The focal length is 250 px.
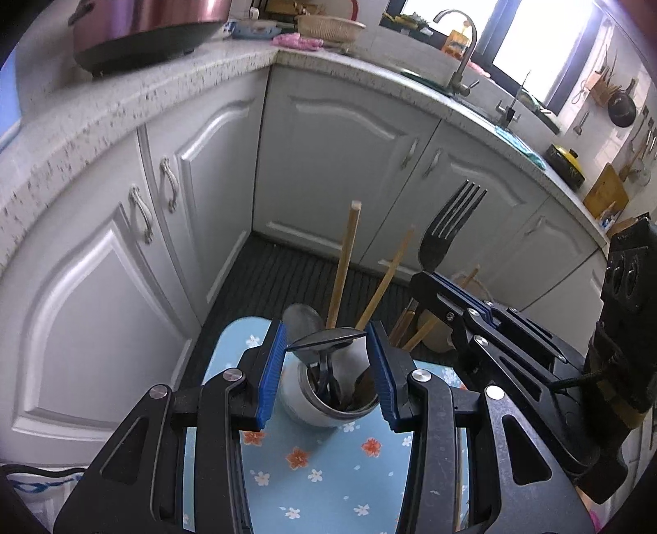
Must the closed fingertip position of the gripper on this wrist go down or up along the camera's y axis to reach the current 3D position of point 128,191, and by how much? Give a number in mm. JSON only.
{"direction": "up", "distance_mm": 135}

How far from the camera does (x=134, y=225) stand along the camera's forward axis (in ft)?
0.922

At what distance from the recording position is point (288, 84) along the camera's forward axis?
1.708 feet

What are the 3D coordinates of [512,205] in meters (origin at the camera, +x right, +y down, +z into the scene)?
(0.604, -0.205, 0.635)

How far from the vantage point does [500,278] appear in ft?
2.960

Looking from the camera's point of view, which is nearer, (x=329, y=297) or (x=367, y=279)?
(x=329, y=297)

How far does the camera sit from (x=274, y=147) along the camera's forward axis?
68.7 centimetres

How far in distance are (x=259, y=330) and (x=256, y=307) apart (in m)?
0.567

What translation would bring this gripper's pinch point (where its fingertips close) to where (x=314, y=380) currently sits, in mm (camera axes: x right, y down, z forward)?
(-9, 59, 69)

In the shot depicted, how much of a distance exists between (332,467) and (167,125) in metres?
0.510

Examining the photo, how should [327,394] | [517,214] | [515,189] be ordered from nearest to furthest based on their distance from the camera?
[327,394] → [515,189] → [517,214]

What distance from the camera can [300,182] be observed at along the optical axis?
781 mm

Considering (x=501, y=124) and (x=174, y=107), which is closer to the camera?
(x=174, y=107)

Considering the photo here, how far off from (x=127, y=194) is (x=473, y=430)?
387mm

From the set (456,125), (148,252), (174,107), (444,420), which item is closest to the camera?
(444,420)

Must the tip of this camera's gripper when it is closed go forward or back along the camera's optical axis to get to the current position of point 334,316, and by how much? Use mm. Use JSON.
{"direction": "forward", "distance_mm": 58}

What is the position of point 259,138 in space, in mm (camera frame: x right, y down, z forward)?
(-196, -391, 671)

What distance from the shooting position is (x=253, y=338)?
1.081 ft

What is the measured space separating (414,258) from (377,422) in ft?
2.440

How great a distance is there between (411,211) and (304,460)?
0.739 metres

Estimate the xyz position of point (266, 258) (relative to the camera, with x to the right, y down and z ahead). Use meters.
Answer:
(-0.236, -0.041, 1.007)

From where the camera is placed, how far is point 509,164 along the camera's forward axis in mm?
537

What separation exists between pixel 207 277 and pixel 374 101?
25.56 inches

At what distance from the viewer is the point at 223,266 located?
2.621 feet

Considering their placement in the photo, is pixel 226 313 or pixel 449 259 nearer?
pixel 226 313

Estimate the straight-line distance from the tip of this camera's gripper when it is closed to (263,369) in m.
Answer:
0.052

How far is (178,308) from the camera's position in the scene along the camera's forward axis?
517mm
